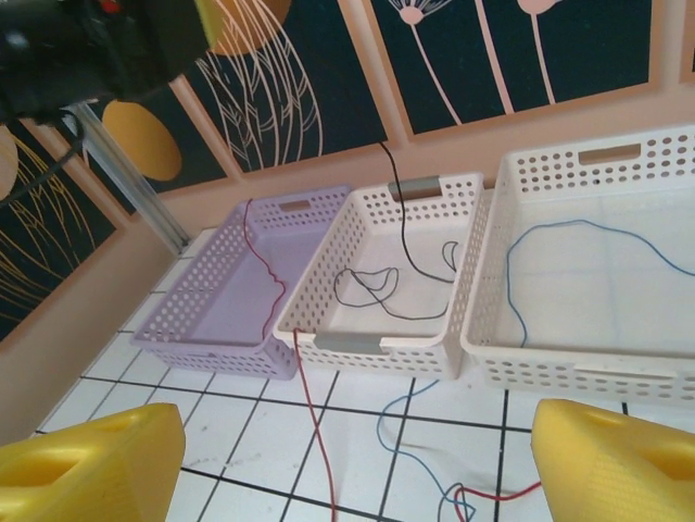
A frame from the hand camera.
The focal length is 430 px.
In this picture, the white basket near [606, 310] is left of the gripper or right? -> right
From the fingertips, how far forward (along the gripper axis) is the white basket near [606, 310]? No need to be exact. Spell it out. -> thirty-one centimetres
